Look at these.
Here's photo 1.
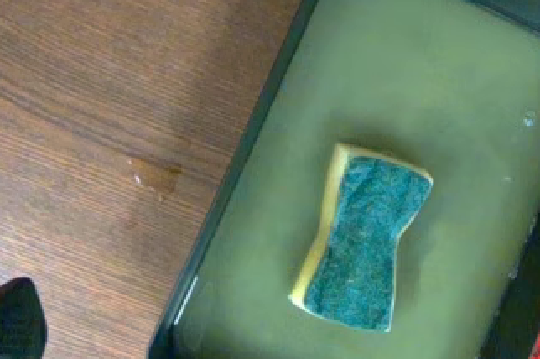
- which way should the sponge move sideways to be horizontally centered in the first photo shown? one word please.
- Left
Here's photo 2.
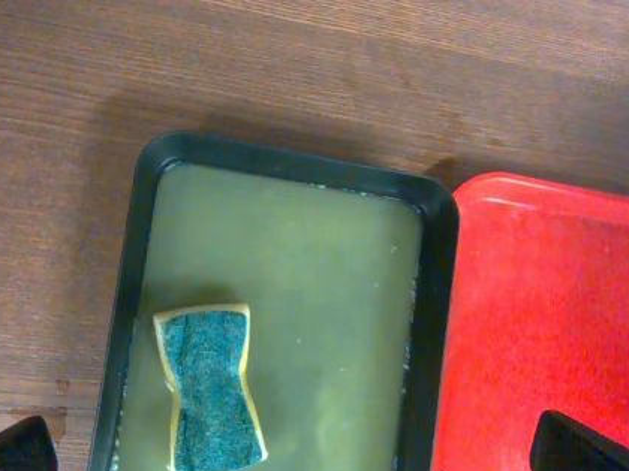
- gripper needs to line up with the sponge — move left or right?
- Left
